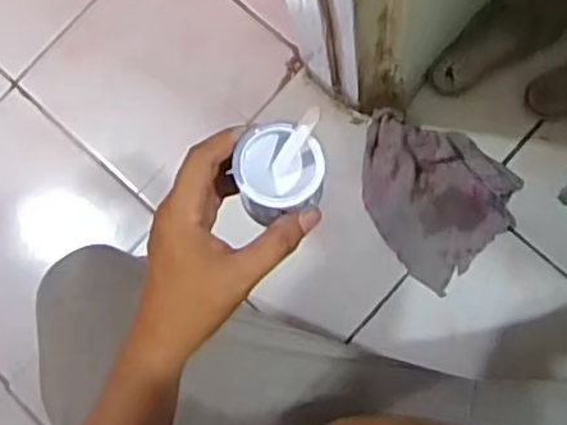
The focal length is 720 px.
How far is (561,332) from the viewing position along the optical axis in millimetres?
908

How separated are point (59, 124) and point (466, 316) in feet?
2.073

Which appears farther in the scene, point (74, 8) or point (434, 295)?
point (74, 8)

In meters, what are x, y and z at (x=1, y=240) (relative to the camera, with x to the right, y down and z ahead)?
(-0.400, 0.039, 1.043)

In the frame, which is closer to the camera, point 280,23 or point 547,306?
point 547,306

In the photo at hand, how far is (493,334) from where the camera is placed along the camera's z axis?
0.930 m

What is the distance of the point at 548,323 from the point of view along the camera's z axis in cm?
91.2

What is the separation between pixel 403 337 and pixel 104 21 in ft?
2.055

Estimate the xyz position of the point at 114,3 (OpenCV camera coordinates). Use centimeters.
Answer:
(-24.9, -30.9, 107.5)

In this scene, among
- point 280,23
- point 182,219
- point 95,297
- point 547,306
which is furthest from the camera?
point 280,23

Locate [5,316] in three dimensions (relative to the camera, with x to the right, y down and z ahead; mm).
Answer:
(-386, 145, 1022)

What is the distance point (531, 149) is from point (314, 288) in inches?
13.34

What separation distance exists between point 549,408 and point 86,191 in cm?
68.1

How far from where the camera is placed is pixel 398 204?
949 millimetres

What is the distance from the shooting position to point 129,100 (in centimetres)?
105.5

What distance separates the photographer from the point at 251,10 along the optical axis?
102.9 centimetres

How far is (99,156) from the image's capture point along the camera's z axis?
103.8 cm

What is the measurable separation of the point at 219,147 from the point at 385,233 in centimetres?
53.0

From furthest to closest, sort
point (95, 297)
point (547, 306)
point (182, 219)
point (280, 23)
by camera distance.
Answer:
point (280, 23), point (547, 306), point (95, 297), point (182, 219)

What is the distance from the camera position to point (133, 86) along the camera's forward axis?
3.471 ft

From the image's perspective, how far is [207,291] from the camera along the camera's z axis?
1.461 ft

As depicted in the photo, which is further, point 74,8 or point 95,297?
point 74,8

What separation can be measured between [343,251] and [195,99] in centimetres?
31.1
